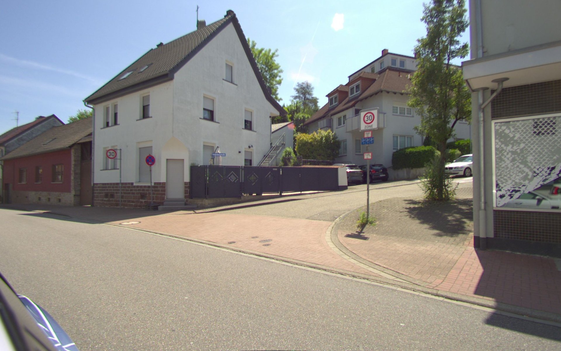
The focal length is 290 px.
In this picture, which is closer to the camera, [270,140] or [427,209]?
[427,209]

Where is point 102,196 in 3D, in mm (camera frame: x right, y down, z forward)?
(-11550, 1428, 19454)

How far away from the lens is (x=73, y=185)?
22.1 meters

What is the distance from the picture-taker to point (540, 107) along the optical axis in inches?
225

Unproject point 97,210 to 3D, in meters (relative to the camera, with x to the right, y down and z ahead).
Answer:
(-11.27, 2.21, 18.36)

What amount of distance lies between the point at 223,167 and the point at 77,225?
8.48 meters

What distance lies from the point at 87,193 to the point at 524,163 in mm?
24752

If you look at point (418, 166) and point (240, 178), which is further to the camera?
point (418, 166)

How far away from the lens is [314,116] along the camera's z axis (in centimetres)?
3714

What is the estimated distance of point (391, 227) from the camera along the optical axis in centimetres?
833

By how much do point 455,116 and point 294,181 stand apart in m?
8.63

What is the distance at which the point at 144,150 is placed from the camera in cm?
1720

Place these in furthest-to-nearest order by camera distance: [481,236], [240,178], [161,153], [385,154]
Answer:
1. [385,154]
2. [240,178]
3. [161,153]
4. [481,236]

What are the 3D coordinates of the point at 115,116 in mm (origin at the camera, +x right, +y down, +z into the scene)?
(-10664, -3743, 19369)

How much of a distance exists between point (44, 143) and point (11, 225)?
2257 centimetres

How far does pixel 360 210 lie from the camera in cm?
1065

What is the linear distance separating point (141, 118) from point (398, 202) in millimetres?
14795

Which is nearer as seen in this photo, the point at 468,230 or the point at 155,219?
the point at 468,230

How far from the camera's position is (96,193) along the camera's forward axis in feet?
65.4

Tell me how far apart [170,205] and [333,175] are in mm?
9741

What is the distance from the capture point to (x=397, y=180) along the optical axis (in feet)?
74.0

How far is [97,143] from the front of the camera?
794 inches

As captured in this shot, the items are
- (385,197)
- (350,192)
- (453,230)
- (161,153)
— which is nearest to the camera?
(453,230)
